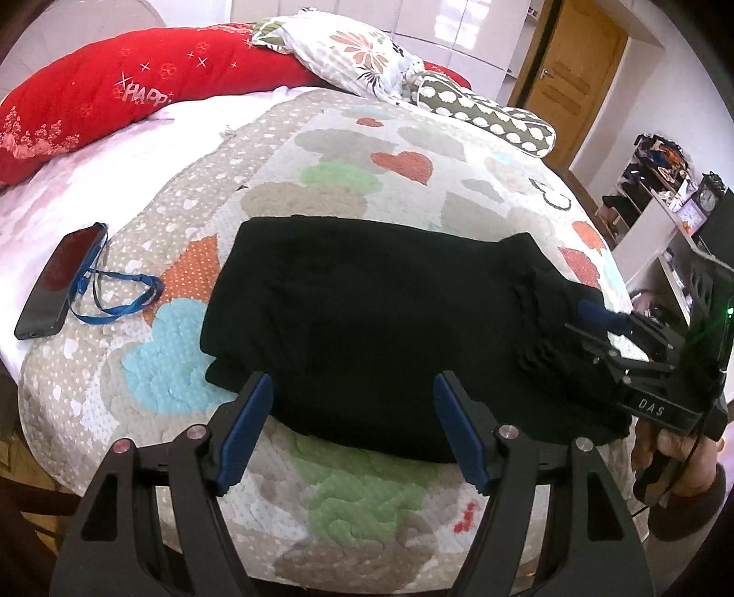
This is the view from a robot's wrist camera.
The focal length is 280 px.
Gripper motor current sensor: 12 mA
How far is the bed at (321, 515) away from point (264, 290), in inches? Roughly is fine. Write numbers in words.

Five inches

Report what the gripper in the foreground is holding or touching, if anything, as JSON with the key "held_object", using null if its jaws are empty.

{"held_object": null}

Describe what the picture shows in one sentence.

A folded black garment lies on a bed with a patchwork heart-patterned quilt, with a phone on a blue strap to the left, pillows at the back, and a hand holding a second gripper on the right.

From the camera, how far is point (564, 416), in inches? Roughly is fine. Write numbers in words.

Six inches

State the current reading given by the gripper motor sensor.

The gripper motor current sensor reads 12 mA.

